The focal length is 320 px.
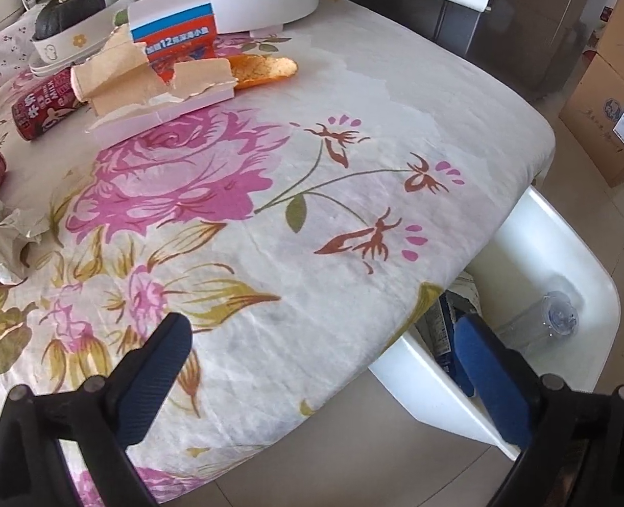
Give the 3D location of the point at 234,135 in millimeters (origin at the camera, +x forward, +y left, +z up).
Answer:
(218, 58, 87)

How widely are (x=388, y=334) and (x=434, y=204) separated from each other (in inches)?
3.62

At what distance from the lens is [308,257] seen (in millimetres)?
175

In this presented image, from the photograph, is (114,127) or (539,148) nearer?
(114,127)

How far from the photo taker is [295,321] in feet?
0.523

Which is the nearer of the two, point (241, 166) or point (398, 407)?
point (241, 166)

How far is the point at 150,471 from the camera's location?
4.76 inches

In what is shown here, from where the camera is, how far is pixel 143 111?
0.566ft

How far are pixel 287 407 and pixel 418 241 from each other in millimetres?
119

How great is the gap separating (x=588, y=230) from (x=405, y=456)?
2.271 feet

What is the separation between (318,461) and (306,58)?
0.509 metres

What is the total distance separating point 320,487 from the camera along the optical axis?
36.4 centimetres

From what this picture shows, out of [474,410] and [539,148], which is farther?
[539,148]

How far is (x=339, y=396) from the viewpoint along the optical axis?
0.424 m

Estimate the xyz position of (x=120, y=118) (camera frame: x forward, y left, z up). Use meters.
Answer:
(0.168, 0.130, 0.087)

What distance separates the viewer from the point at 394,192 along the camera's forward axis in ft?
0.649

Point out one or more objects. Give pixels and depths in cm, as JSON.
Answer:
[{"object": "bench", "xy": [337, 193], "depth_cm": 19.5}]

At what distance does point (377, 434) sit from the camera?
15.79 inches
